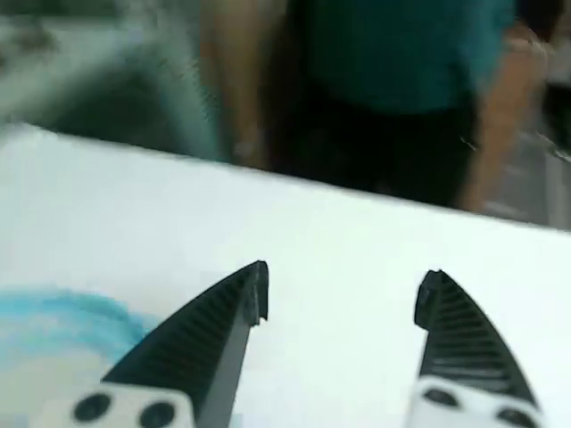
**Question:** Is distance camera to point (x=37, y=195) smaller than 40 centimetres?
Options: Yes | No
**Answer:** No

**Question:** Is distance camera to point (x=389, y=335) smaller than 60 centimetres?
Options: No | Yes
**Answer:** Yes

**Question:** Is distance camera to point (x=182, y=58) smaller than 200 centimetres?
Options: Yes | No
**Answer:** Yes

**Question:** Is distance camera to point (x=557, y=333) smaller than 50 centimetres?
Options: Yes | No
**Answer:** Yes

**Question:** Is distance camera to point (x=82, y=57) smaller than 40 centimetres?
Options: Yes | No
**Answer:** No

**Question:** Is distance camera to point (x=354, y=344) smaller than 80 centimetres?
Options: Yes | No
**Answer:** Yes

